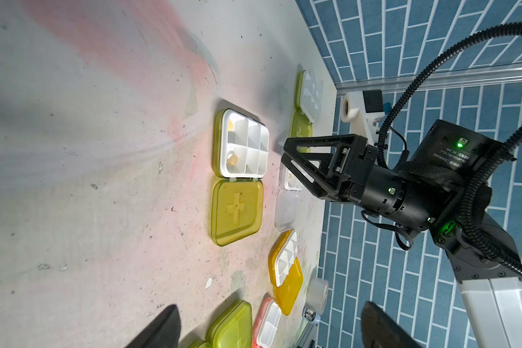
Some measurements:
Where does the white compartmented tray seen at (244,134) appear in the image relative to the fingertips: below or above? above
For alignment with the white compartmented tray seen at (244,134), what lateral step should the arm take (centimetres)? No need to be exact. 3 cm to the left
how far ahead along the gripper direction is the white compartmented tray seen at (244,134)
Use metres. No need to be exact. 0.18 m
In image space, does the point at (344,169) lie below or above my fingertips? above
